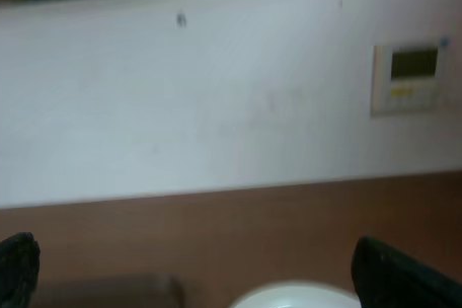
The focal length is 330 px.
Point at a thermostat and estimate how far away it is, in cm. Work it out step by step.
Pixel: (414, 74)
Edges: (373, 76), (442, 76)
Size in pixels = 442 - 373 = 69 px
True size ≈ 12.9 cm
Depth = focal length · true size / size in pixels = 330 · 12.9 / 69 = 61.7 cm
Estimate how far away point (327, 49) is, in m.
0.600
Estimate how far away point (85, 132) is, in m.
0.647
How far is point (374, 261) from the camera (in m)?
0.083
